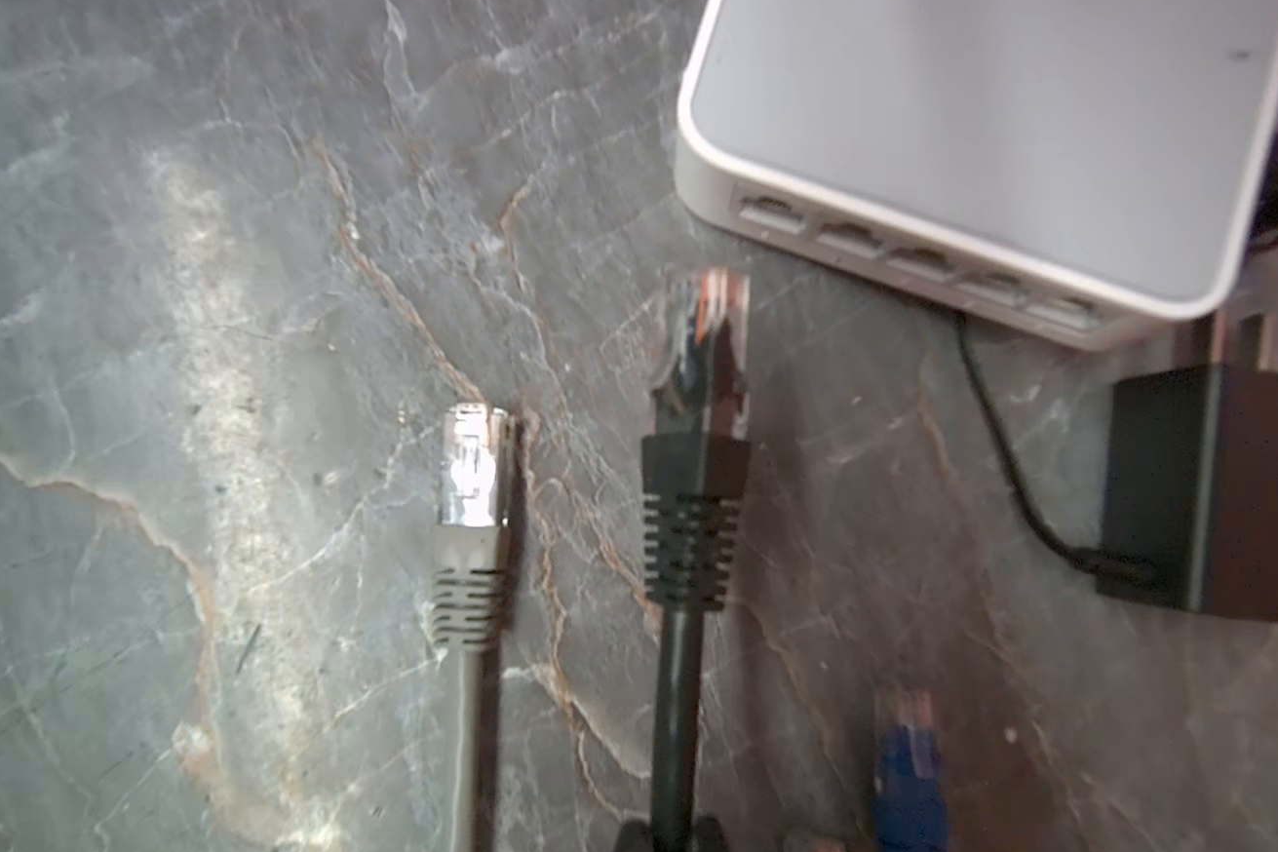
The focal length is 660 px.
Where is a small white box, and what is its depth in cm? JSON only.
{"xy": [976, 111], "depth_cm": 11.8}
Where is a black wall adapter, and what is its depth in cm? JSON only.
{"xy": [1223, 433], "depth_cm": 13.3}
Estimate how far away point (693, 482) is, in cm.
8.3
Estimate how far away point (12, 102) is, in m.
0.120
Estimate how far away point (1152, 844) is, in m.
0.159
